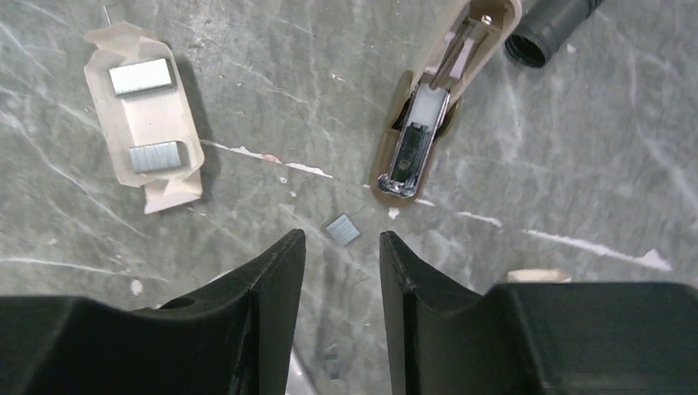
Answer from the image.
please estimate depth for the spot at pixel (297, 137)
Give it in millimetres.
~184 mm
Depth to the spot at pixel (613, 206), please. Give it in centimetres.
~20.6 cm
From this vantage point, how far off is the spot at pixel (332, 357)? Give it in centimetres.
~20.4 cm
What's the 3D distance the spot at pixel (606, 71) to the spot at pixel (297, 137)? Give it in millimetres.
~172 mm
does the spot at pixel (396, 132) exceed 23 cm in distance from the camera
no
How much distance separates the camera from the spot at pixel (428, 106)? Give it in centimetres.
~16.7 cm
